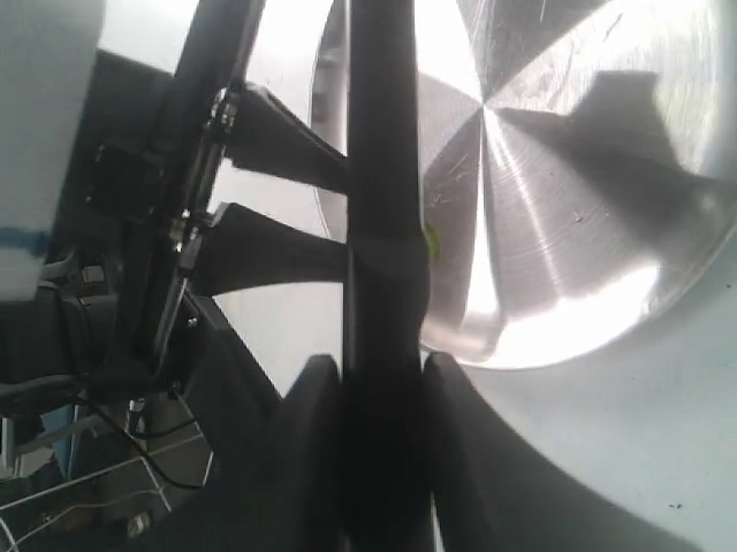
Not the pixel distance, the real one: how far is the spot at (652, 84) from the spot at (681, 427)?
13.7 cm

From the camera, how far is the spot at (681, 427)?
22.6 cm

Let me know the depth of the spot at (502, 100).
28.2 cm

